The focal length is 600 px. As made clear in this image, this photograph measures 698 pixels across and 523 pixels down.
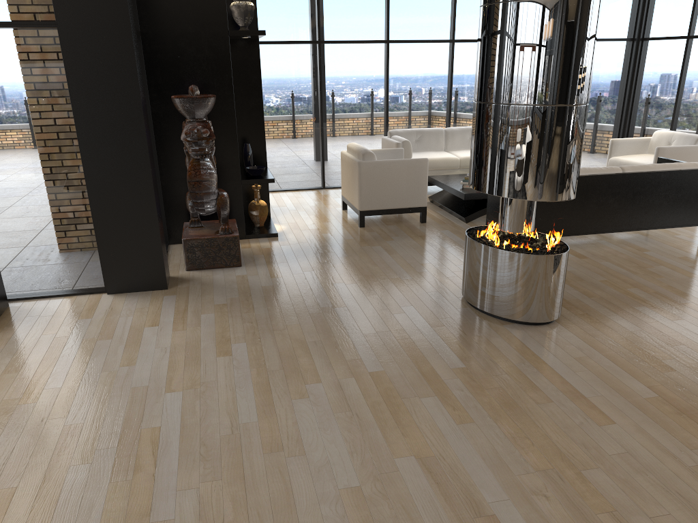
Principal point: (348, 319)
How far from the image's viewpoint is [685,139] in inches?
304

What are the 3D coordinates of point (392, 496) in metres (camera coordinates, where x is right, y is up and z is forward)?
(0.19, -0.77, 2.62)

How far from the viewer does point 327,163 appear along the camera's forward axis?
905 cm

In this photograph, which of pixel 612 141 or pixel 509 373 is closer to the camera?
pixel 509 373

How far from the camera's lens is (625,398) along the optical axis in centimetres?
335

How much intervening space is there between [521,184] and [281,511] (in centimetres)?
262

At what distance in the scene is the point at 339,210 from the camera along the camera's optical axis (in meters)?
7.76

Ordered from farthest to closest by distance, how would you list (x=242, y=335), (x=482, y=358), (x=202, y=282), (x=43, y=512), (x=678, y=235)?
(x=678, y=235) → (x=202, y=282) → (x=242, y=335) → (x=482, y=358) → (x=43, y=512)

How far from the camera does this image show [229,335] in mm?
4213

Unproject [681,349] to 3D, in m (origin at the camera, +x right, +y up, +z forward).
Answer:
(2.15, -0.20, 3.90)

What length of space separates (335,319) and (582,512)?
236cm

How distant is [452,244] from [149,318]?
318 cm

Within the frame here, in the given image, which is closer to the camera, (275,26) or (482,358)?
(482,358)

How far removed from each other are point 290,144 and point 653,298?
5.75 meters

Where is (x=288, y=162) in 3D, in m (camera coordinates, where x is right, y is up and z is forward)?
(-0.89, 2.32, 8.92)

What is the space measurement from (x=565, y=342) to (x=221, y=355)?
7.50 feet

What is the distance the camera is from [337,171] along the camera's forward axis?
9.12m

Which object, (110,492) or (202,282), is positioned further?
(202,282)

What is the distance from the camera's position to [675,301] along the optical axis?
15.4 feet

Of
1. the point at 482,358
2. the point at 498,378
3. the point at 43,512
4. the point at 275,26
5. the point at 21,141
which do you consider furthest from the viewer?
the point at 275,26

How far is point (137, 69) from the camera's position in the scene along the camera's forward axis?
4.45 meters

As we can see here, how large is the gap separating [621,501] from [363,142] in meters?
7.39

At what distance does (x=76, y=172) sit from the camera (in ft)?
15.4
